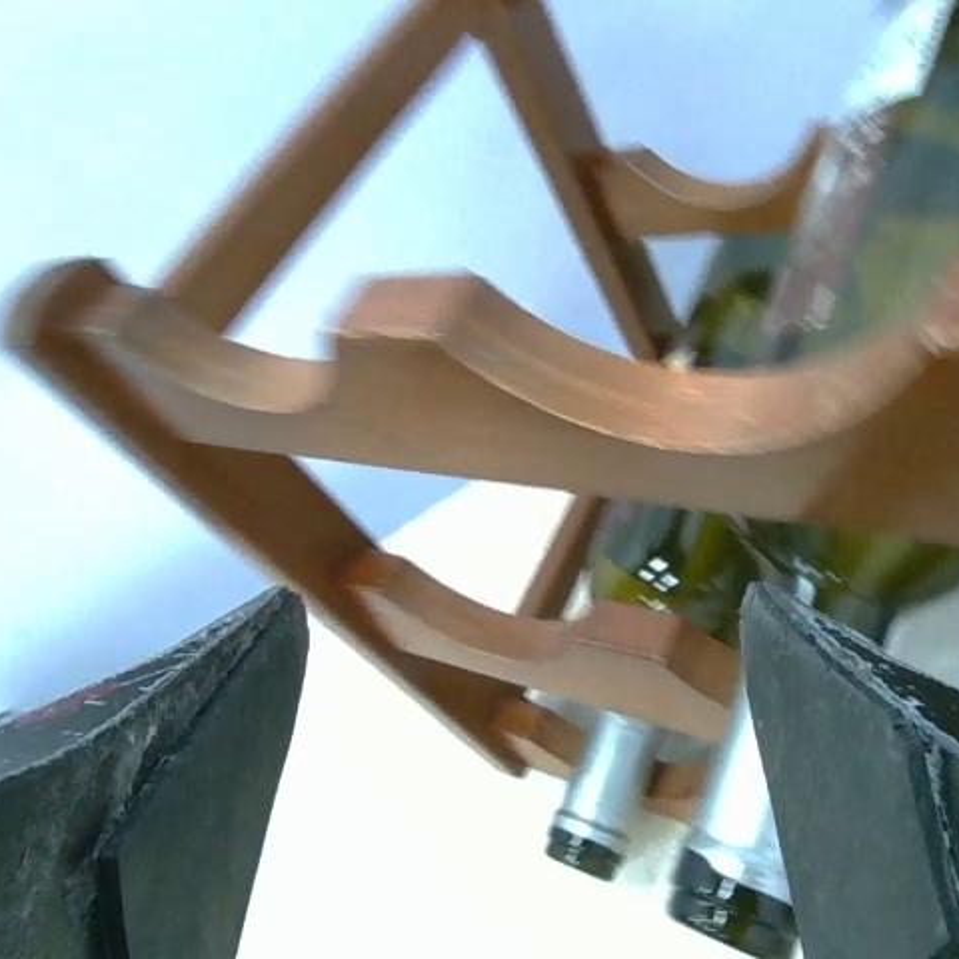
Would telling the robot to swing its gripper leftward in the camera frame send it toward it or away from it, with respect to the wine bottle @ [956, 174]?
away from it
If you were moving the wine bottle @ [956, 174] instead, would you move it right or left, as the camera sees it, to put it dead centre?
left
